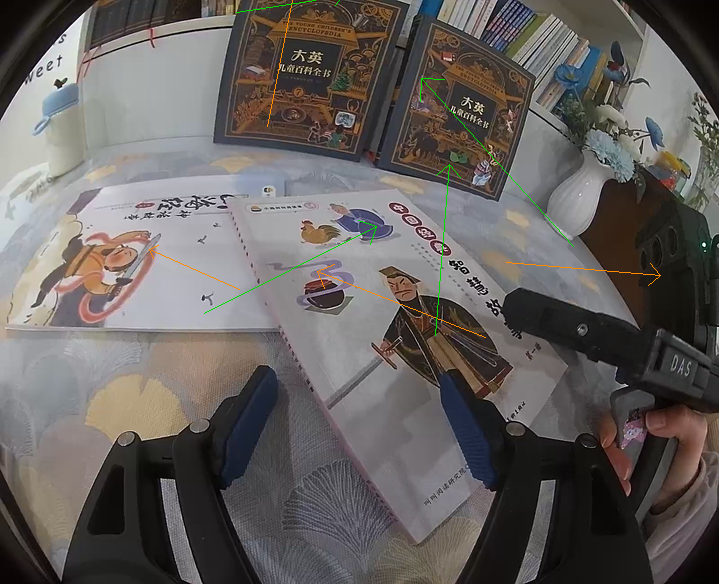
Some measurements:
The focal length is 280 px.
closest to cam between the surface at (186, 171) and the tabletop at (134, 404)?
The tabletop at (134, 404).
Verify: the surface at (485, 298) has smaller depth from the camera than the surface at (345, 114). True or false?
True.
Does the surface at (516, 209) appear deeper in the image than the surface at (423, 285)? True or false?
True.
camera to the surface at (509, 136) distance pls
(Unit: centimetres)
29.8 centimeters.
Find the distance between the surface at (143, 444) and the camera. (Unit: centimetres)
6.1 centimeters.
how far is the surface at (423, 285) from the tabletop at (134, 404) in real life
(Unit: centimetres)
17.2 centimeters.
